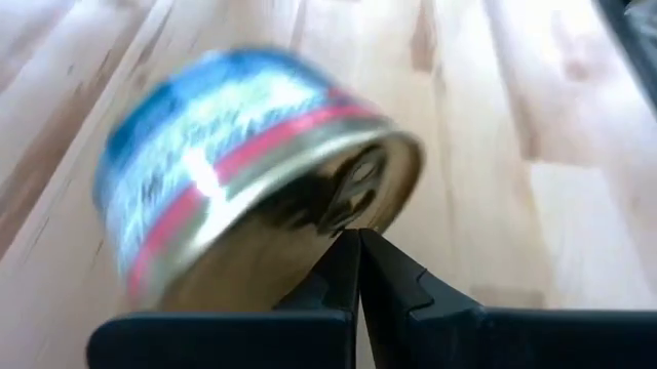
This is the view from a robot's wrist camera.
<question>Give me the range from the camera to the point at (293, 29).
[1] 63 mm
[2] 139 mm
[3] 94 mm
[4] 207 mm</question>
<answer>4</answer>
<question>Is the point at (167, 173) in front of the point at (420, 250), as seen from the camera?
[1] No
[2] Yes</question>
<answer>2</answer>
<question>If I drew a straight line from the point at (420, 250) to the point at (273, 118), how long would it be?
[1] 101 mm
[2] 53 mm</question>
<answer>1</answer>
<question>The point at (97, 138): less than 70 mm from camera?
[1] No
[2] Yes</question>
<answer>1</answer>
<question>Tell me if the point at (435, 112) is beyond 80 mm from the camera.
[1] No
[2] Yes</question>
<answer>2</answer>
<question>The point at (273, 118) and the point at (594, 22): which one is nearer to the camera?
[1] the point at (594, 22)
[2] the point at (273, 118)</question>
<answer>2</answer>
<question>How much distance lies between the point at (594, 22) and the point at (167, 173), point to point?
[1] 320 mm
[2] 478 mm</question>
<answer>1</answer>
